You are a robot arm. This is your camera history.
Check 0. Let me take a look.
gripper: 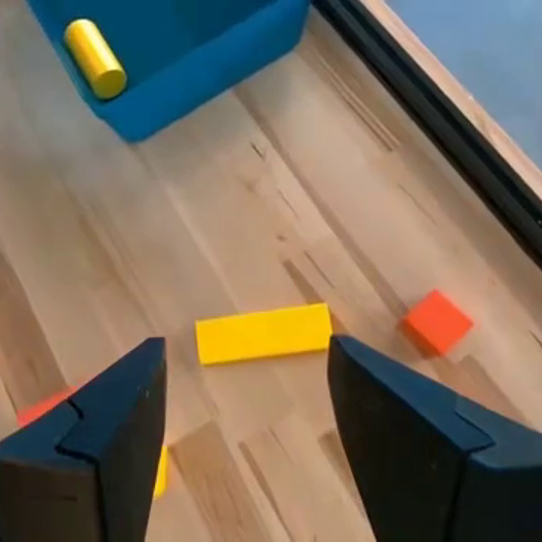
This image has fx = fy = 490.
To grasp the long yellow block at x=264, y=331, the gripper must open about 31 mm.
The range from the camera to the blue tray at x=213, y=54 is 342 mm.
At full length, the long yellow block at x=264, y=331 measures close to 91 mm.
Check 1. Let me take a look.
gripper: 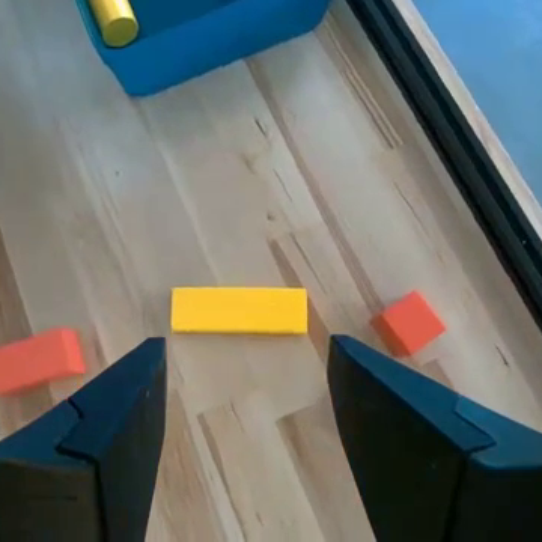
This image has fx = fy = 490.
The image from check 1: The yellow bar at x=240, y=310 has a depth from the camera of 325 mm.
